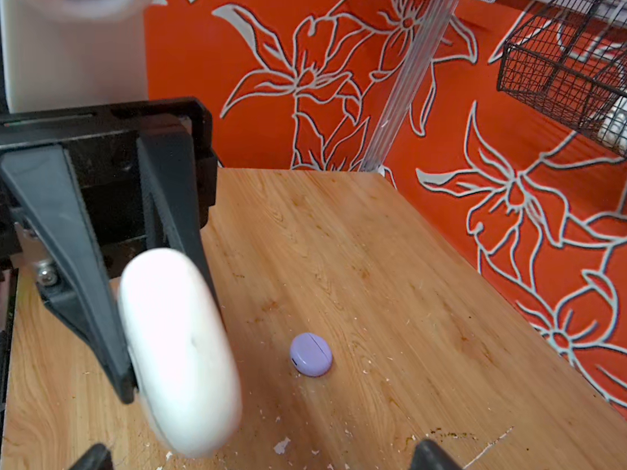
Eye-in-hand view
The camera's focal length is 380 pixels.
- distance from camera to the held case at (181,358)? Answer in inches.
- approximately 3.4 inches
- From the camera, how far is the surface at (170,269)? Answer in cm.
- approximately 9.6 centimetres
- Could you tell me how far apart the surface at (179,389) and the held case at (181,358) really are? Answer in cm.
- approximately 0.7 centimetres
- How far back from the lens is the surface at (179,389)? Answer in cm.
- approximately 8.5 centimetres
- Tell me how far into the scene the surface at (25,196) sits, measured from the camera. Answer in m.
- approximately 0.107 metres
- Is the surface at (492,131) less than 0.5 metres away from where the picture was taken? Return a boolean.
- false
